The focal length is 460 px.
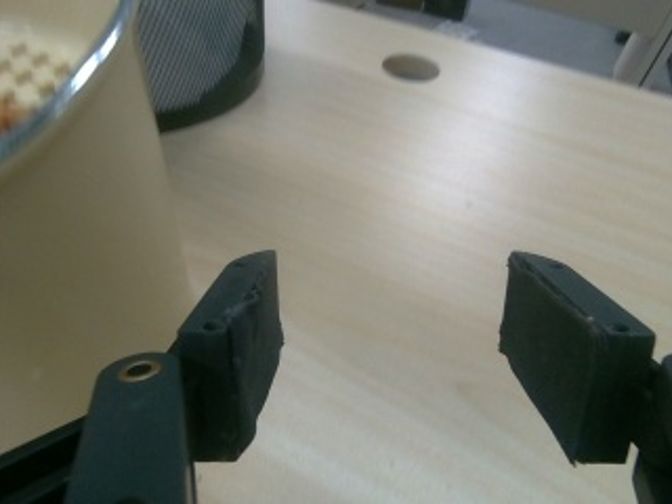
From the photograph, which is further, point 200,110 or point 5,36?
point 200,110

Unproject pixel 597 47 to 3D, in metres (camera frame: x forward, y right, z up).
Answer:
(1.914, 1.125, 0.881)

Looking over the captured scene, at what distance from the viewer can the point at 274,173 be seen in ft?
0.934

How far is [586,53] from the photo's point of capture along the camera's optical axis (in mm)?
1866

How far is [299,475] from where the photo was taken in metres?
0.173

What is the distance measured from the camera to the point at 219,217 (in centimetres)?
25.8

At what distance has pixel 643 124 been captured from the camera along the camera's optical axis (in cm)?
34.7

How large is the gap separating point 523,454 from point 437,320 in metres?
0.068

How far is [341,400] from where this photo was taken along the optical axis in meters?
0.192

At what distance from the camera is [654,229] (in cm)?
27.0

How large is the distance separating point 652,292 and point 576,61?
6.365 feet

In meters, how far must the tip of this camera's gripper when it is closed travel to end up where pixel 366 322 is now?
0.108

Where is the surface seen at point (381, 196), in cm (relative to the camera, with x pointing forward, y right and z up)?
(27.5, 2.7, 3.4)

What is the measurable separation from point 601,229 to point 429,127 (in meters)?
0.134

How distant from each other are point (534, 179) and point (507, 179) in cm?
1.9

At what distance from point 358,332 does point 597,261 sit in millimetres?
145

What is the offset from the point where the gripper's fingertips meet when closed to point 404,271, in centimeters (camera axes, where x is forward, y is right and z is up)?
(12.6, 2.4, -0.4)

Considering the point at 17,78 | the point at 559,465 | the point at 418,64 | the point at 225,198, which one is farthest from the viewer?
the point at 418,64

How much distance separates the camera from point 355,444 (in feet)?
0.594

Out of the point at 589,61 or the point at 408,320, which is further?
the point at 589,61

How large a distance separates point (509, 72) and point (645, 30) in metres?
1.200

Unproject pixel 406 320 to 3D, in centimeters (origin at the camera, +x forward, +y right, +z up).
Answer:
(21.9, 3.4, -3.3)

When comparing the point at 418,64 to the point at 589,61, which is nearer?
the point at 418,64

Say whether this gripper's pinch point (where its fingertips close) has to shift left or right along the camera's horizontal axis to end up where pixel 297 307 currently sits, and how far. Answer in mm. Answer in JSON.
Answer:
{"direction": "left", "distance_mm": 31}

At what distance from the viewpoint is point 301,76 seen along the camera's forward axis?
0.363 m

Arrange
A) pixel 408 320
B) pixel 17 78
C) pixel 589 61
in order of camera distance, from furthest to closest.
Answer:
pixel 589 61
pixel 408 320
pixel 17 78

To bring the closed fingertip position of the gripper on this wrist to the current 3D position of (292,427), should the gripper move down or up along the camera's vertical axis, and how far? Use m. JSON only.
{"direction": "down", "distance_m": 0.064}
